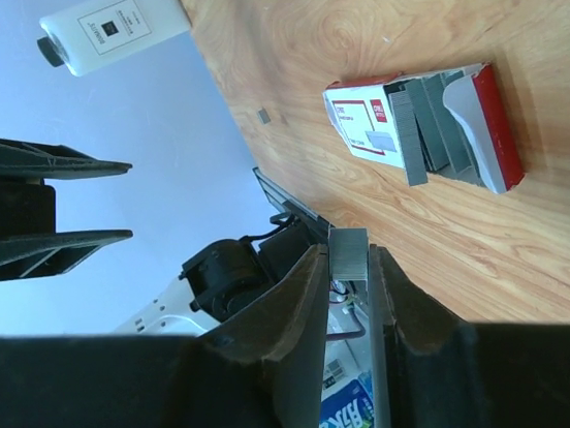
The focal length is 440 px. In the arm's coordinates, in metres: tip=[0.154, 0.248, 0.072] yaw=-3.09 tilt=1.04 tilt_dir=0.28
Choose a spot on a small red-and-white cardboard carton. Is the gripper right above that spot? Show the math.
Small red-and-white cardboard carton: at (420, 121)
Where the gripper would land: (345, 244)
Gap right in the picture ≈ -0.026 m, ignoring height (the point only appears right of the landing spot because of the viewpoint)
Gap up in the picture ≈ 0.008 m
Picture right, in the arm's axes = (cos(yaw), sin(yaw)) = (cos(-3.09), sin(-3.09)) = (-0.999, -0.052)
Picture up, in the arm's axes = (-sin(yaw), cos(yaw)) = (0.052, -0.999)
Move = gap right × picture right + gap up × picture up = -0.026 × (-0.999, -0.052) + 0.008 × (0.052, -0.999) = (0.026, -0.007) m
Goal = tip + move = (0.154, 0.248) + (0.026, -0.007) = (0.180, 0.241) m
Distance to move = √(0.026² + (-0.007)²) = 0.027 m
Lined up (within 0.02 m)? 0.027 ≥ 0.02, so no
